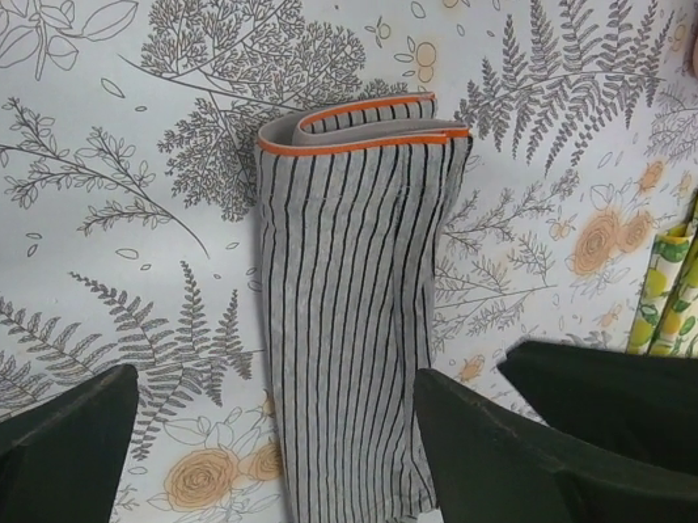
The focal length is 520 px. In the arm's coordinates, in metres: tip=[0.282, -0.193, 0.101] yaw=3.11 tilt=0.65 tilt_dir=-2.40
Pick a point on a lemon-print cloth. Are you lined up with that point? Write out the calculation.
Lemon-print cloth: at (669, 324)
Where the gripper would land if lowered vertically: (181, 285)
Gap right in the picture ≈ 0.374 m
Gap up in the picture ≈ -0.092 m
Picture right, in the arm's axes = (cos(yaw), sin(yaw)) = (cos(3.11), sin(3.11)) = (-1.000, 0.032)
Picture up, in the arm's axes = (-sin(yaw), cos(yaw)) = (-0.032, -1.000)
Move = gap right · picture right + gap up · picture up = 0.374 · (-1.000, 0.032) + (-0.092) · (-0.032, -1.000) = (-0.371, 0.104) m
Goal = tip + move = (0.282, -0.193) + (-0.371, 0.104) = (-0.089, -0.089) m
Distance to move = √((-0.371)² + 0.104²) = 0.385 m
Lined up (within 0.02 m)? 0.385 ≥ 0.02, so no
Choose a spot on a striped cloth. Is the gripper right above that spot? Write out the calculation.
Striped cloth: at (360, 177)
Where the gripper would land if lowered vertically: (181, 285)
Gap right in the picture ≈ 0.066 m
Gap up in the picture ≈ 0.044 m
Picture right, in the arm's axes = (cos(yaw), sin(yaw)) = (cos(3.11), sin(3.11)) = (-1.000, 0.032)
Picture up, in the arm's axes = (-sin(yaw), cos(yaw)) = (-0.032, -1.000)
Move = gap right · picture right + gap up · picture up = 0.066 · (-1.000, 0.032) + 0.044 · (-0.032, -1.000) = (-0.067, -0.042) m
Goal = tip + move = (0.282, -0.193) + (-0.067, -0.042) = (0.215, -0.235) m
Distance to move = √((-0.067)² + (-0.042)²) = 0.079 m
Lined up (within 0.02 m)? 0.079 ≥ 0.02, so no
